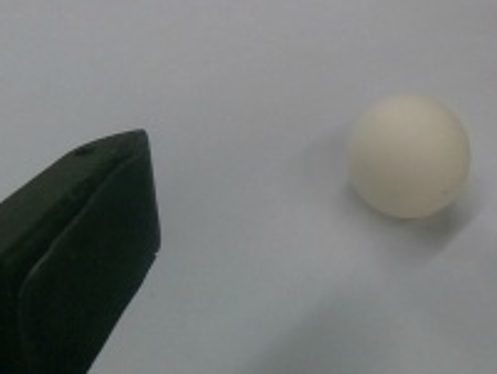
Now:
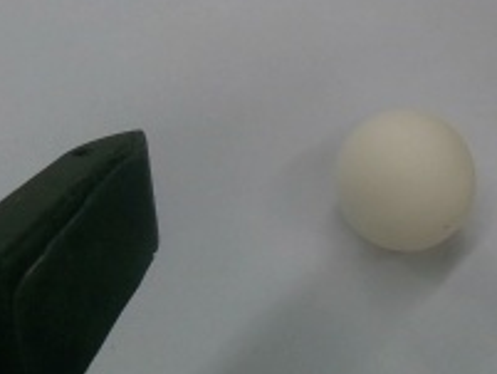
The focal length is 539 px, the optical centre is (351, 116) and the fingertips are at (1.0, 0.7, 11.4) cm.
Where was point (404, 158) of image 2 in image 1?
[408, 132]
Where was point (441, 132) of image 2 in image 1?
[441, 113]
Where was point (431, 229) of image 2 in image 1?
[432, 196]
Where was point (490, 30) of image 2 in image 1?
[485, 41]
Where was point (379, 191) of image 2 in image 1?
[386, 161]
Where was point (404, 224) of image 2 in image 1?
[409, 189]
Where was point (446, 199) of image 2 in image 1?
[445, 170]
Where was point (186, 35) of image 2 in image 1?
[199, 43]
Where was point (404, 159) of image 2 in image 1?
[408, 133]
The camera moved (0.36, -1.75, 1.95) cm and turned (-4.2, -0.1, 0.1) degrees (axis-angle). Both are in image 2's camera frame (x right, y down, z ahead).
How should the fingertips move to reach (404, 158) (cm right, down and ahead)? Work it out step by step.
Match in image 1: (408, 132)
Lens distortion: small
Without the rotation = (408, 132) rotated by (4.2, 0.1, -0.1) degrees = (409, 92)
Shift in y = 92 - 158 = -66 px
Pixels from centre = 92 - 116 = -24 px
Depth = (focal length * move down - pixels from centre * move ahead) / shift = (539 * (-1.75) - (-24) * 1.95) / (-66) = (-943.25 - (-46.8)) / (-66) = -896.45 / (-66) = 13.6 cm
Right of the camera = (x - centre x) * depth / focal length = (404 - 351) * 13.6 / 539 = 1.3 cm
Down from the camera = (y - centre y) * depth / focal length = (158 - 116) * 13.6 / 539 = 1.1 cm
From the fingertips = (right, down, depth) - fingertips = (1.3, 1.1, 13.6) - (1.0, 0.7, 11.4) = (0.3, 0.4, 2.2) cm
Is that point where the fingertips would close? no
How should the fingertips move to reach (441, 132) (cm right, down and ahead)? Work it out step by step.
Match in image 1: (441, 113)
Lens distortion: small
Without the rotation = (441, 113) rotated by (4.2, 0.1, -0.1) degrees = (442, 73)
Shift in y = 73 - 132 = -59 px
Pixels from centre = 73 - 116 = -43 px
Depth = (focal length * move down - pixels from centre * move ahead) / shift = (539 * (-1.75) - (-43) * 1.95) / (-59) = (-943.25 - (-83.85)) / (-59) = -859.4 / (-59) = 14.6 cm
Right of the camera = (x - centre x) * depth / focal length = (441 - 351) * 14.6 / 539 = 2.4 cm
Down from the camera = (y - centre y) * depth / focal length = (132 - 116) * 14.6 / 539 = 0.4 cm
From the fingertips = (right, down, depth) - fingertips = (2.4, 0.4, 14.6) - (1.0, 0.7, 11.4) = (1.4, -0.3, 3.2) cm
Is that point where the fingertips would close? no
